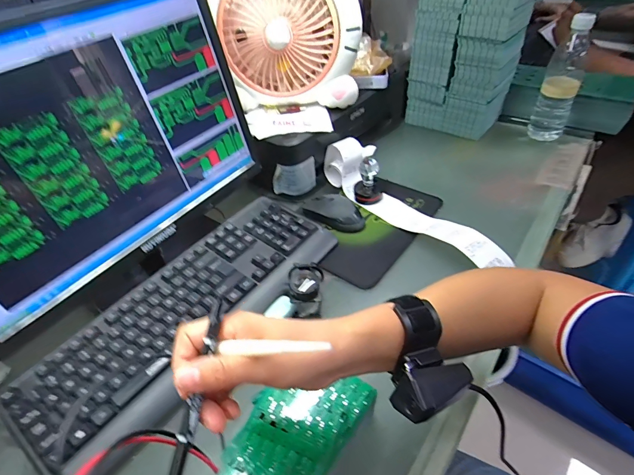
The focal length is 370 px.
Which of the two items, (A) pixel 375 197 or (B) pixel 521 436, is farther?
(B) pixel 521 436

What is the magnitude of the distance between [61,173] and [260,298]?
274 mm

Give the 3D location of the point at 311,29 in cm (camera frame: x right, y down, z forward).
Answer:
(-0.8, -33.2, 58.9)

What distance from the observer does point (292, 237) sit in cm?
56.6

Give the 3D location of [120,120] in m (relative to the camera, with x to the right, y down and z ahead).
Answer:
(-0.240, -0.143, 0.452)

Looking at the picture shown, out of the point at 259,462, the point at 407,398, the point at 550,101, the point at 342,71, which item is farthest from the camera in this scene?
the point at 550,101

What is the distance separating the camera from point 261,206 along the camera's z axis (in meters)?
0.618

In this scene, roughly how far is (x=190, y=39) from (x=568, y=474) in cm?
151.4

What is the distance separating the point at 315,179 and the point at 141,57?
1.098 ft

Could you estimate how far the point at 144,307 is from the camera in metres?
0.478

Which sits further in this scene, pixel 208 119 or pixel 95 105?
pixel 208 119

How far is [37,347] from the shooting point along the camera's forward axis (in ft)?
1.592

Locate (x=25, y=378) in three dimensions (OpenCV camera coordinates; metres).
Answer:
(-0.330, 0.160, 0.418)

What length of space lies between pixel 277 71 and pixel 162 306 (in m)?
0.422

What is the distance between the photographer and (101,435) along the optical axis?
377mm

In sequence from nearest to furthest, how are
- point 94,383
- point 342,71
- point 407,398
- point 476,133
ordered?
point 407,398 < point 94,383 < point 342,71 < point 476,133

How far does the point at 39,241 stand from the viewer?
41.5cm

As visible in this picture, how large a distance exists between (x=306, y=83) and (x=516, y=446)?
1289mm

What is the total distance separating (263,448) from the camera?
1.089 ft

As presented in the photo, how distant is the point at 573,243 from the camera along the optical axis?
127.5 centimetres

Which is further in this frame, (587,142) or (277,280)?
(587,142)

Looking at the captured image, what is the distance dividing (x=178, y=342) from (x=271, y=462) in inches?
5.94

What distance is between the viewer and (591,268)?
1.247m
